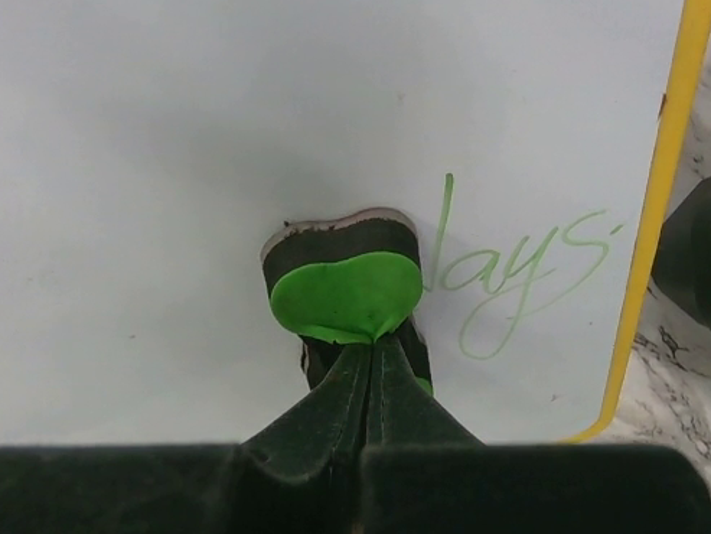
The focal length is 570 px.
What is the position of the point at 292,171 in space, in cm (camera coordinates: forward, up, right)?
(13.0, 2.2, -1.4)

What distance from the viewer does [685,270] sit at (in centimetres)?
20.6

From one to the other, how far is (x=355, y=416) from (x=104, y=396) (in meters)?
0.117

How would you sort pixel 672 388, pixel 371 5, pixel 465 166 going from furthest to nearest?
pixel 672 388 → pixel 465 166 → pixel 371 5

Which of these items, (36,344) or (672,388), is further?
(672,388)

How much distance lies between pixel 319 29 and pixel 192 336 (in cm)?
9.5

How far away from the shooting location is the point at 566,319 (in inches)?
6.89

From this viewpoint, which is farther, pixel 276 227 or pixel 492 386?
pixel 492 386

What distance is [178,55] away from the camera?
0.109m

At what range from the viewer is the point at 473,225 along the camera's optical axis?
0.480ft

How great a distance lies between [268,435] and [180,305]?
3.20 inches

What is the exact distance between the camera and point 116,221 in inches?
5.33

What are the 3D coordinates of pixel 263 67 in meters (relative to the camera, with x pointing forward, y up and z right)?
(0.112, 0.039, -0.018)

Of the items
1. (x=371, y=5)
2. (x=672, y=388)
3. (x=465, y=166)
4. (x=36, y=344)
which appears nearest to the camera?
(x=371, y=5)

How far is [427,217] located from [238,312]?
59mm

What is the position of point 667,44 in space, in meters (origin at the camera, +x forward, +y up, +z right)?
(0.115, 0.047, 0.066)

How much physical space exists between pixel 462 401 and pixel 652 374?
4.76 inches

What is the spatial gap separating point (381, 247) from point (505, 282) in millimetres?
47

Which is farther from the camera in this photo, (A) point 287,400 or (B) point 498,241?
(A) point 287,400

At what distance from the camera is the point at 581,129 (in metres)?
0.129

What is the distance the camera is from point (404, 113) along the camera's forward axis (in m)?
0.122

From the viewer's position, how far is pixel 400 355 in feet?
0.413

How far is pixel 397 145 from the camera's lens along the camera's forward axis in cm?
12.8
